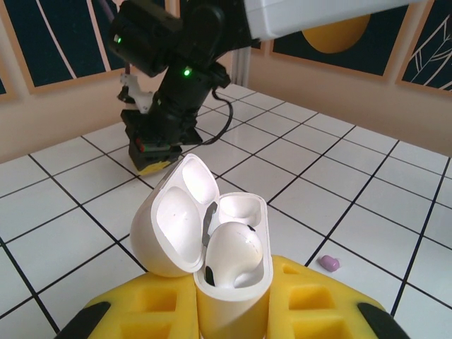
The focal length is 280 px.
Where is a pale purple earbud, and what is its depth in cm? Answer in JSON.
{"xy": [329, 263], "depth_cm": 34.0}
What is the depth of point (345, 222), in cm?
41.2
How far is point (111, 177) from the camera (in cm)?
47.2
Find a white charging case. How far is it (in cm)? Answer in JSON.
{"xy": [236, 282], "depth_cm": 7.3}
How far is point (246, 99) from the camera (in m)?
0.785
